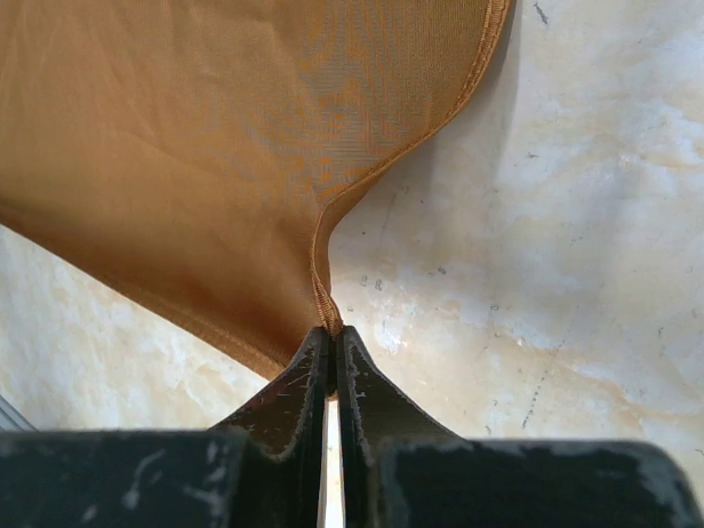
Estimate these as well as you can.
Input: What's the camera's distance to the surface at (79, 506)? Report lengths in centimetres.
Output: The depth is 3.0 centimetres.
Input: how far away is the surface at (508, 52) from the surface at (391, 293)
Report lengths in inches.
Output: Close to 3.6 inches.
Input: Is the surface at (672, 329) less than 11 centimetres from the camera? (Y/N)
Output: N
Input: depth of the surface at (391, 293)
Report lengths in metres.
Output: Close to 0.192 metres.
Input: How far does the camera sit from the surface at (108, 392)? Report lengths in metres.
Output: The camera is 0.361 metres from the surface at (108, 392).
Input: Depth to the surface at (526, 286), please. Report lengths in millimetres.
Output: Roughly 160 millimetres from the viewpoint.
